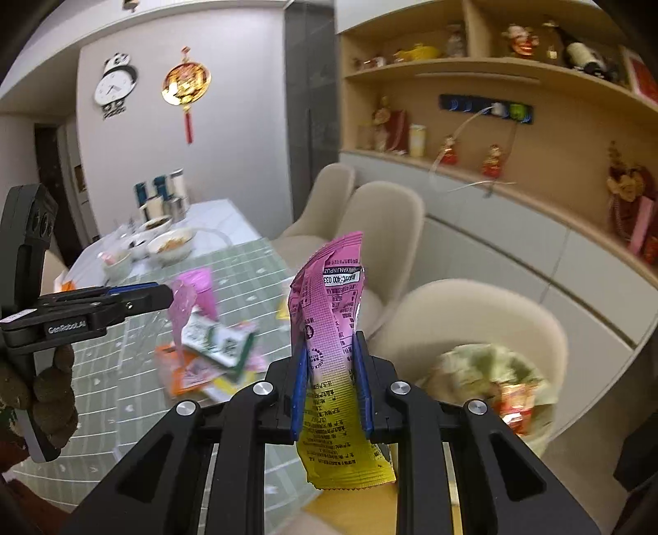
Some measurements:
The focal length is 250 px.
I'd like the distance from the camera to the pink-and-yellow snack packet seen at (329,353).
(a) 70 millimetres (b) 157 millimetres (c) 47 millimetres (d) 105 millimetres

d

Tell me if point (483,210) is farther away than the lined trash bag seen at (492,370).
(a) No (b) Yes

b

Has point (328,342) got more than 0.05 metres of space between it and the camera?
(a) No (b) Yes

b

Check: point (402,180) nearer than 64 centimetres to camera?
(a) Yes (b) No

b

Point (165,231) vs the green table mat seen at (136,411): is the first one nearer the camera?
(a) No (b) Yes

a

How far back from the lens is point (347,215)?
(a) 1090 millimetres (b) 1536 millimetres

a

